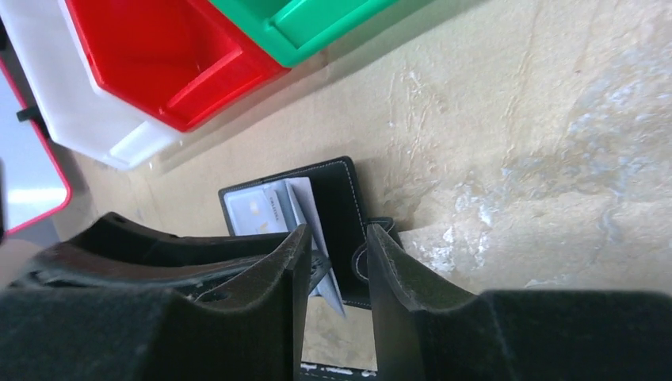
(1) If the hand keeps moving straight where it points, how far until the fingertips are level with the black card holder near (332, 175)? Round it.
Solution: Around 0.07 meters.
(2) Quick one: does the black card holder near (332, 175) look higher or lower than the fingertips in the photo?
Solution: Higher.
